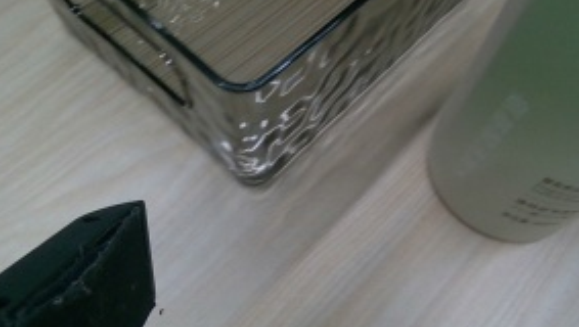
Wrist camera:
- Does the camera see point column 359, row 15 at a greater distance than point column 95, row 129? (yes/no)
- No.
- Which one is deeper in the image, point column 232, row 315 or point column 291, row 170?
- Point column 291, row 170.
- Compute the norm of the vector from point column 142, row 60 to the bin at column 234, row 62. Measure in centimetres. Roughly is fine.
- 6 centimeters.
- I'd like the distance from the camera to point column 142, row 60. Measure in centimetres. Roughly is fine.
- 20 centimeters.
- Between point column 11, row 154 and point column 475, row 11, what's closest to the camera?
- Point column 11, row 154.
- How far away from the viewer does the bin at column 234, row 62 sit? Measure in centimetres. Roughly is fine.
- 25 centimeters.
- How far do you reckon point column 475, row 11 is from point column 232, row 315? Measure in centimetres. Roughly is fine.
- 23 centimeters.
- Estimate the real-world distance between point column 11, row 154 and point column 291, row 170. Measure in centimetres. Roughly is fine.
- 13 centimeters.
